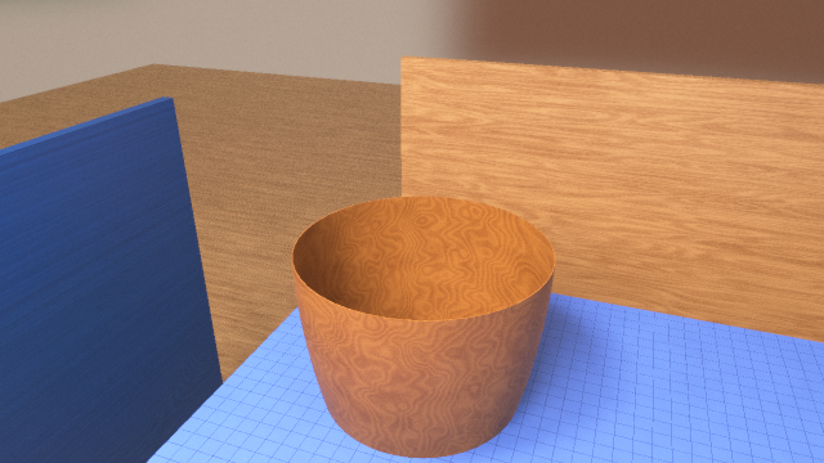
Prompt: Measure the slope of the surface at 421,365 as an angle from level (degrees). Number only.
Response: 87

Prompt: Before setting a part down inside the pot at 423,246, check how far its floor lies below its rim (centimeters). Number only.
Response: 17

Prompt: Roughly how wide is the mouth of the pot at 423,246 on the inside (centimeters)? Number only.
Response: 26

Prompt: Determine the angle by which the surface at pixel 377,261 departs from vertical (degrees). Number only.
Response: 6

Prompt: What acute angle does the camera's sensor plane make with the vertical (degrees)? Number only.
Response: 26

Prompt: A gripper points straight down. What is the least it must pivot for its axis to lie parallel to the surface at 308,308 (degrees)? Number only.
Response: 3

